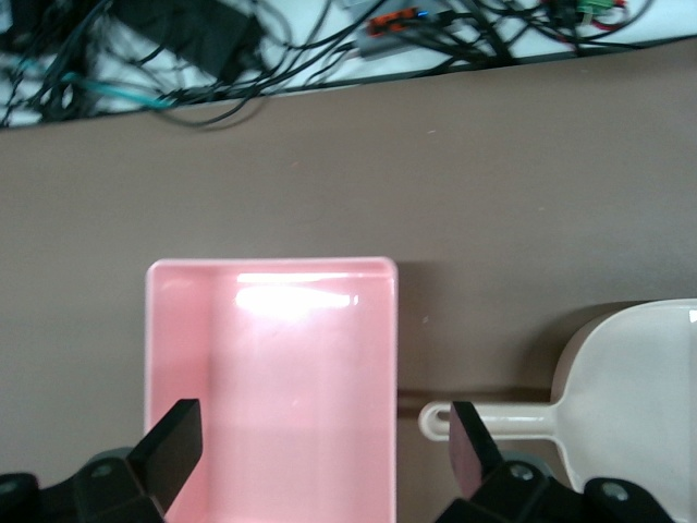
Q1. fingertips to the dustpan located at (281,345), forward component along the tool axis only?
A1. 31.8cm.

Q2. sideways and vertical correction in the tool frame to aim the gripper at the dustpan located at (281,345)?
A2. 7.1cm to the left, 5.8cm down.

